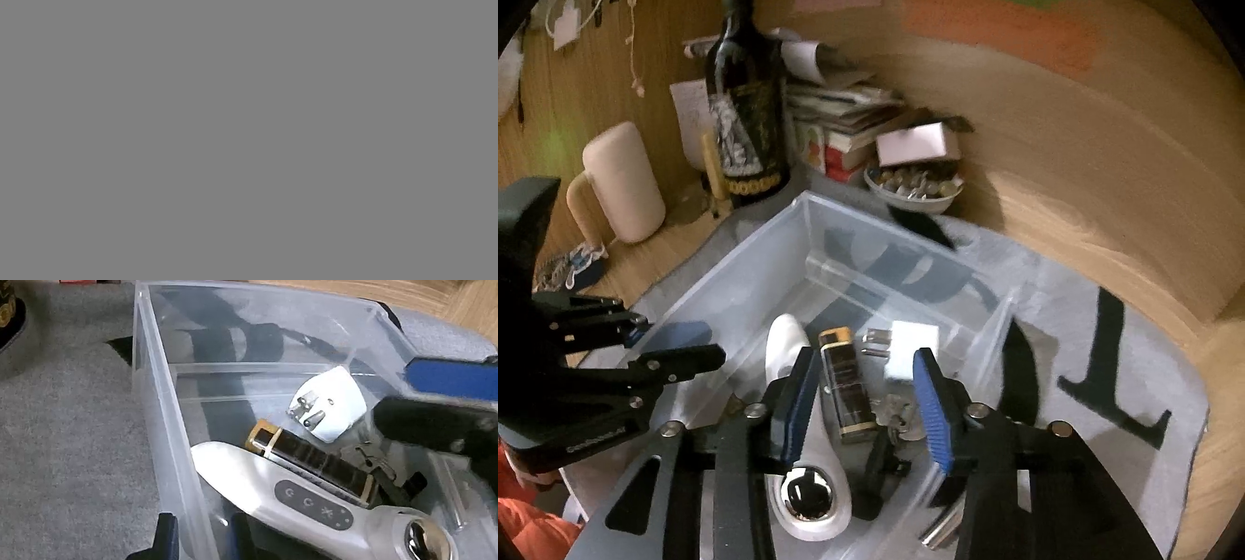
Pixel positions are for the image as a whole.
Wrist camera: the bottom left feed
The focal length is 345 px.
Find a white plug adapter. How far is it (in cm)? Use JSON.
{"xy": [333, 404], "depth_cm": 19.1}
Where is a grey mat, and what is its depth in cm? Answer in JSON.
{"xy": [48, 440], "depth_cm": 18.1}
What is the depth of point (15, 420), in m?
0.184
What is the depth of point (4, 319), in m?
0.180
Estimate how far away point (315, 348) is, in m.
0.219
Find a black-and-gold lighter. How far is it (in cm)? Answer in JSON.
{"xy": [310, 457], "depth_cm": 18.1}
